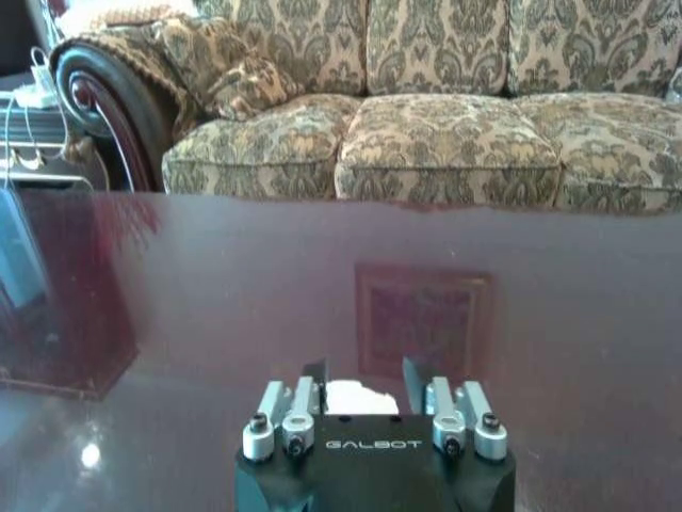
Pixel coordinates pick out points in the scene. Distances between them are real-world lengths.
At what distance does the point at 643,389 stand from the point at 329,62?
1.322 m

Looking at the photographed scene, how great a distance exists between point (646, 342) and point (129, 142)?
1.223 m

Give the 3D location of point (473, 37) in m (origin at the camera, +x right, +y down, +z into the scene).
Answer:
(0.478, -0.620, 1.280)

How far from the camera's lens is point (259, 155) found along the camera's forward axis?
957 mm

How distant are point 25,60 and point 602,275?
2672 millimetres

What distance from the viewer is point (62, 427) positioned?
0.286 m

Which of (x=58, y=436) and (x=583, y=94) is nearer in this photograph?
(x=58, y=436)

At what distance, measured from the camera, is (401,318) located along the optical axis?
0.369 m

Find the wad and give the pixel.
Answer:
[357, 399]

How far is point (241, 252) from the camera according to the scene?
47.8 centimetres

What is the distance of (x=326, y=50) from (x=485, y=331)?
124.9 centimetres

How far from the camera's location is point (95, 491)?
0.249m

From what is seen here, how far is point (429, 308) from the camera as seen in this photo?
1.241ft

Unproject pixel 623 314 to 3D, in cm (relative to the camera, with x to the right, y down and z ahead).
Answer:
(29.0, 4.1, 35.8)

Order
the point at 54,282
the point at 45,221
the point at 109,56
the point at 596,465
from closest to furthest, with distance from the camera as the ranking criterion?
the point at 596,465 < the point at 54,282 < the point at 45,221 < the point at 109,56

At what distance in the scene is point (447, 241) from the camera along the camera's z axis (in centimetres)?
47.6

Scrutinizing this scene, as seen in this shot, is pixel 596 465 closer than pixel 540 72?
Yes

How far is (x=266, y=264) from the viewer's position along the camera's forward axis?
17.91 inches
